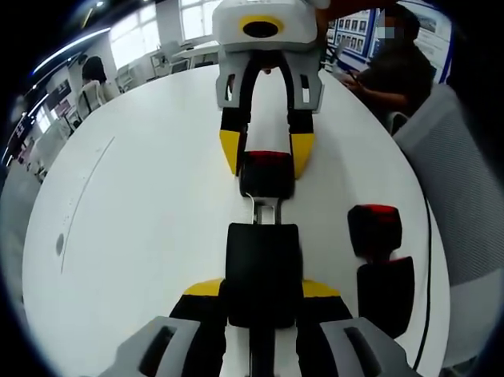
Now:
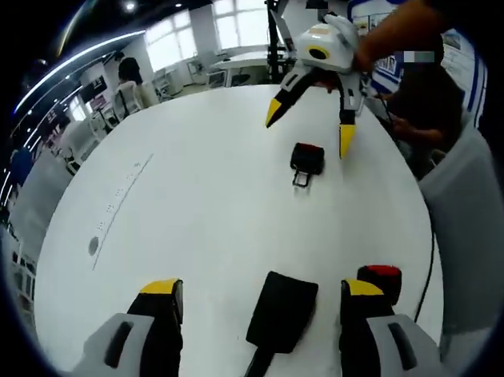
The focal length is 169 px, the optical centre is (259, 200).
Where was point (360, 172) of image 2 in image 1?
[330, 128]
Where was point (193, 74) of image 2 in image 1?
[156, 67]
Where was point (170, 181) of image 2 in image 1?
[128, 159]
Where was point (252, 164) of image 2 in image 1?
[213, 128]
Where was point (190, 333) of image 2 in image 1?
hidden
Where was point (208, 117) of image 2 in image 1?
[168, 96]
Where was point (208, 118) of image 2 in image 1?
[168, 97]
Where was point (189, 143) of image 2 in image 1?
[148, 121]
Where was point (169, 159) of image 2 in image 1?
[128, 139]
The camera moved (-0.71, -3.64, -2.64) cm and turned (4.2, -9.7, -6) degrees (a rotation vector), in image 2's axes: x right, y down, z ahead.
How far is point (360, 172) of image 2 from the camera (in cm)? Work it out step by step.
Same point in image 1: (330, 128)
Lens distortion: too large to triangulate
Depth by eye ~ 24.2 cm
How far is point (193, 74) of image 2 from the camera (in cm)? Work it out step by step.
Same point in image 1: (156, 67)
Lens distortion: too large to triangulate
Depth by eye ~ 310.0 cm
